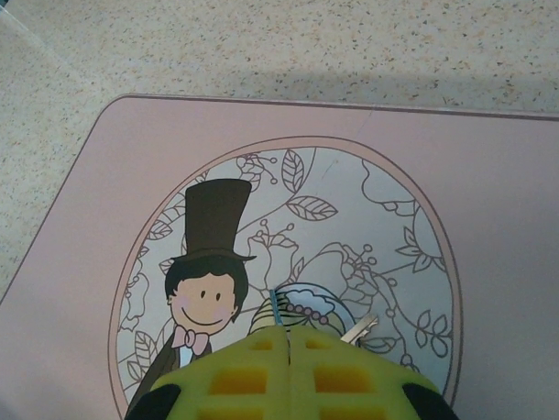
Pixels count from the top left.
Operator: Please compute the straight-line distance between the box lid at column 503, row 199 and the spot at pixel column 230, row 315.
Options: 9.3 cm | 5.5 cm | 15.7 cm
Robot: 15.7 cm
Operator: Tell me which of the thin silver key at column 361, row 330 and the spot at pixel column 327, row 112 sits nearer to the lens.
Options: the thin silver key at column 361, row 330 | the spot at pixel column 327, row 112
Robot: the thin silver key at column 361, row 330
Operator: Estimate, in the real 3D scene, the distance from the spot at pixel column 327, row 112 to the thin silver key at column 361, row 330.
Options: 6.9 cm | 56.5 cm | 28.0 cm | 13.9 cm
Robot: 13.9 cm
